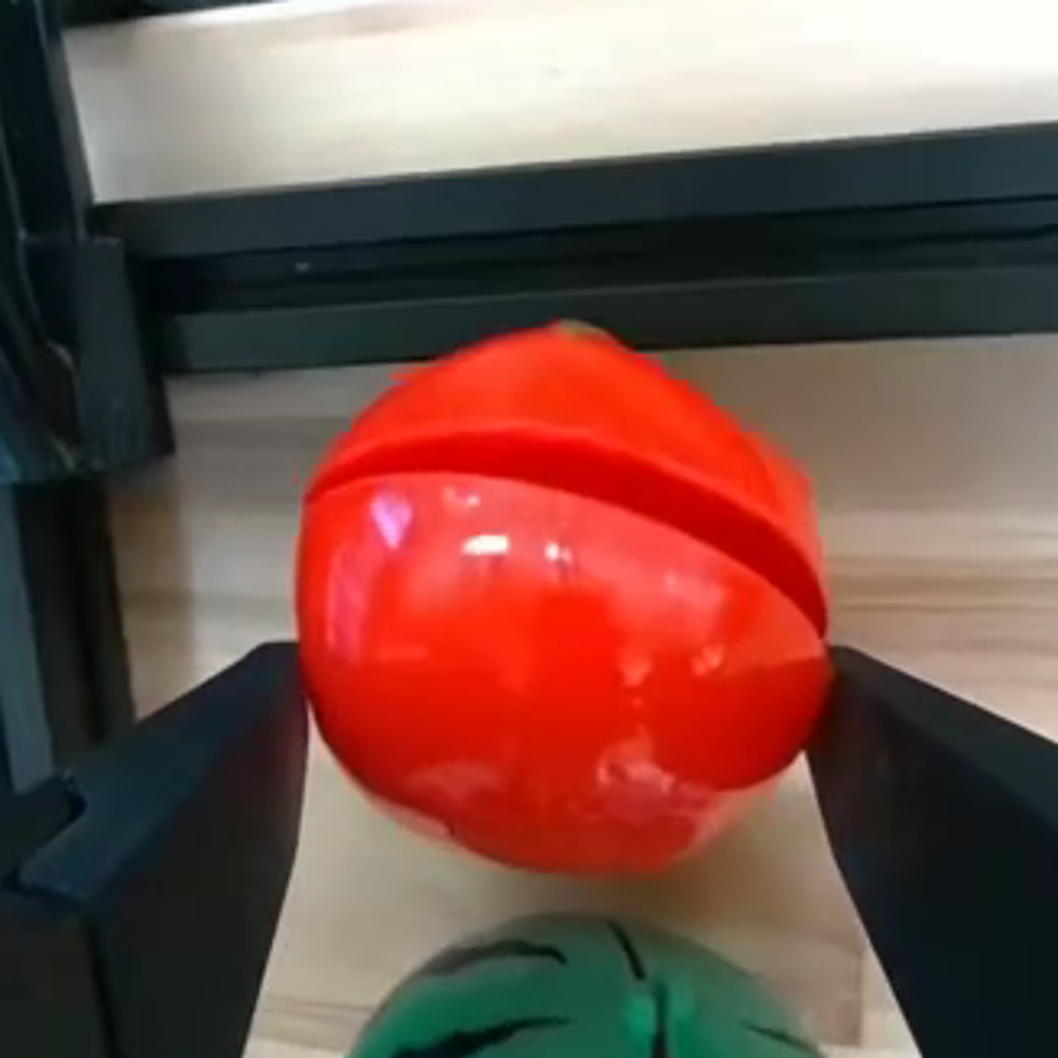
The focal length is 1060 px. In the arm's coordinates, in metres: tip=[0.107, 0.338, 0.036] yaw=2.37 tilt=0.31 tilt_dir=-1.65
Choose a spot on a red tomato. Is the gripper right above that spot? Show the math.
Red tomato: pixel (559, 592)
Going straight down, the gripper lands at: (560, 691)
Offset right in the image ~ 0.002 m
Offset up in the image ~ 0.013 m
Image right, in the arm's axes = (cos(yaw), sin(yaw)) = (cos(2.37), sin(2.37)) = (-0.717, 0.697)
Image up, in the arm's axes = (-sin(yaw), cos(yaw)) = (-0.697, -0.717)
Move = offset right * image right + offset up * image up = 0.002 * (-0.717, 0.697) + 0.013 * (-0.697, -0.717) = (-0.010, -0.008) m
Goal = tip + move = (0.107, 0.338) + (-0.010, -0.008) = (0.097, 0.330) m
Length of the move = sqrt((-0.010)**2 + (-0.008)**2) = 0.013 m
Lined up (within 0.02 m)? 0.013 < 0.02, so yes
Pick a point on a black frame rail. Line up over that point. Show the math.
Black frame rail: pixel (718, 222)
Going straight down, the gripper lands at: (560, 691)
Offset right in the image ~ 0.016 m
Offset up in the image ~ 0.049 m
Image right, in the arm's axes = (cos(yaw), sin(yaw)) = (cos(2.37), sin(2.37)) = (-0.717, 0.697)
Image up, in the arm's axes = (-sin(yaw), cos(yaw)) = (-0.697, -0.717)
Move = offset right * image right + offset up * image up = 0.016 * (-0.717, 0.697) + 0.049 * (-0.697, -0.717) = (-0.046, -0.024) m
Goal = tip + move = (0.107, 0.338) + (-0.046, -0.024) = (0.061, 0.314) m
Length of the move = sqrt((-0.046)**2 + (-0.024)**2) = 0.052 m
Lined up to begin with (within 0.02 m)? 0.052 >= 0.02, so no
